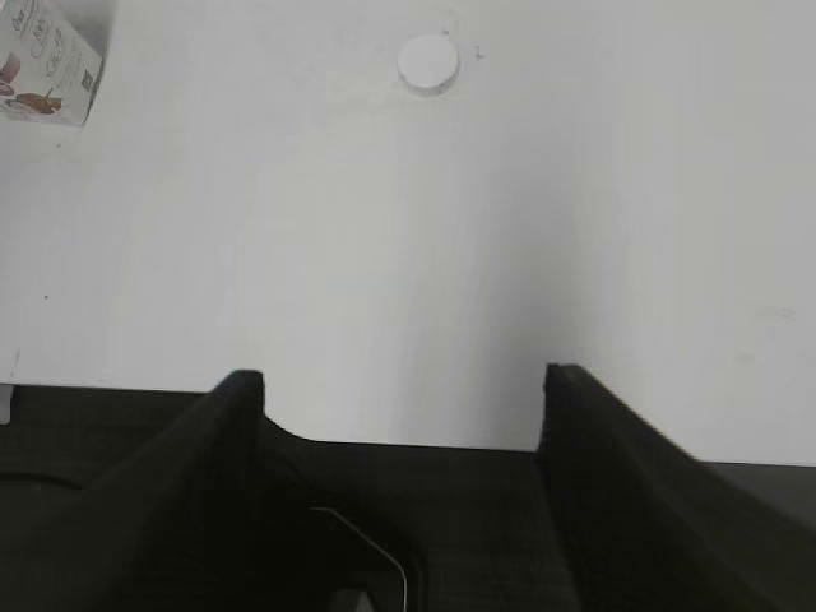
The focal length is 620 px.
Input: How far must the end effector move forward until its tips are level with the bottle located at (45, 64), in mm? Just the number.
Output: 295
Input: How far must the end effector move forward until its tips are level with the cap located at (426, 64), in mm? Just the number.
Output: 335
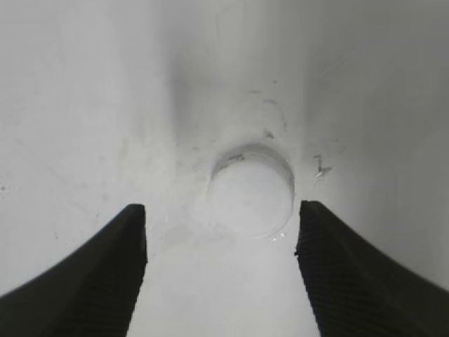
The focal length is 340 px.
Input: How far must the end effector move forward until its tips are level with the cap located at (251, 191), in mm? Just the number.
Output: 32
